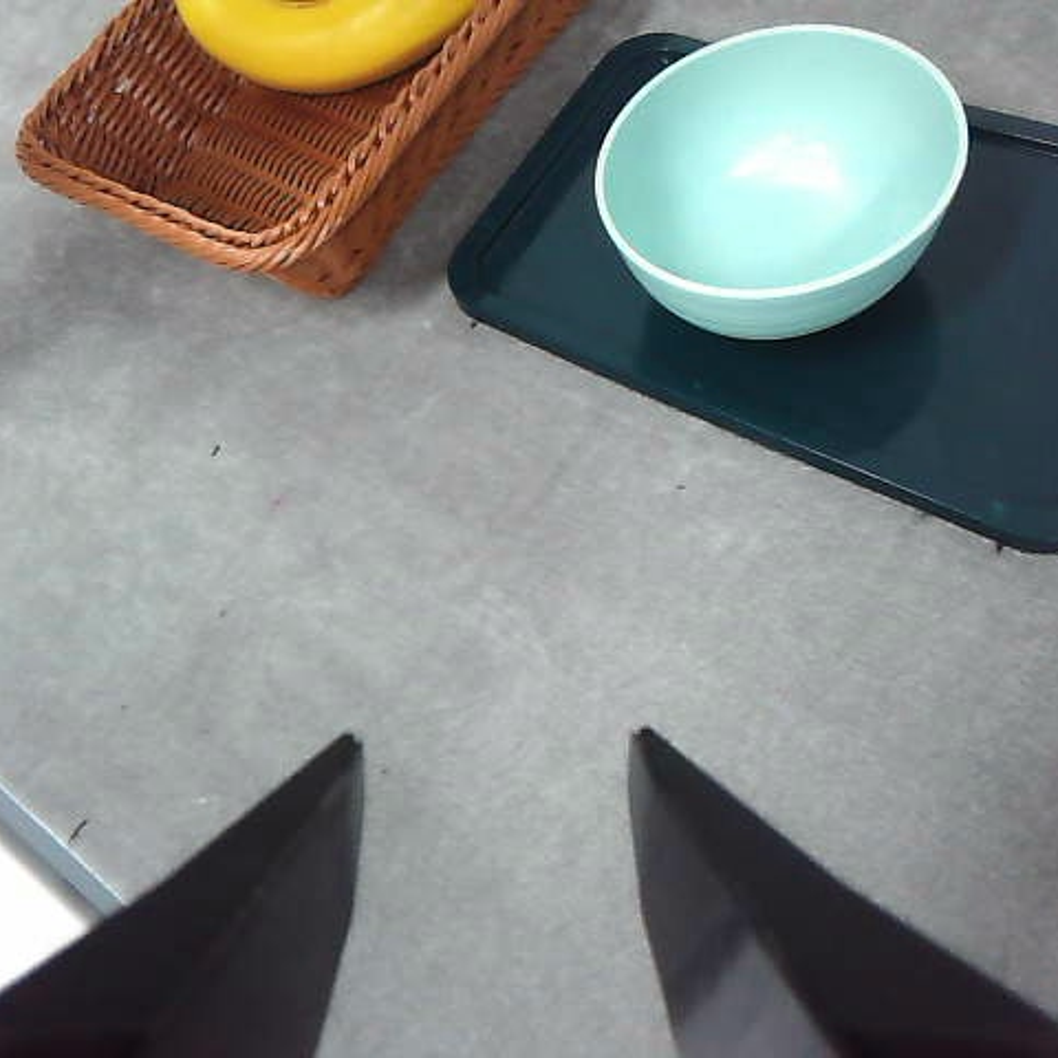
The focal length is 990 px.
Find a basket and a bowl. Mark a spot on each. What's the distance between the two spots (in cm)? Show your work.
Basket: pixel (285, 186), depth ≈ 47.0 cm
Bowl: pixel (779, 175), depth ≈ 38.6 cm
Gap across the image ≈ 21.0 cm
Depth gap = 47.0 - 38.6 = 8.4 cm
Total distance = sqrt(gap across the image^2 + depth gap^2) = sqrt(21.0^2 + 8.4^2) = 22.6 cm
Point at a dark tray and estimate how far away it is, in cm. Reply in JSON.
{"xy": [999, 397], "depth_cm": 33.4}
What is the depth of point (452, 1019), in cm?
29.8
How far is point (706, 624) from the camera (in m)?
0.331
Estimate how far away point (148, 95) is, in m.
0.487
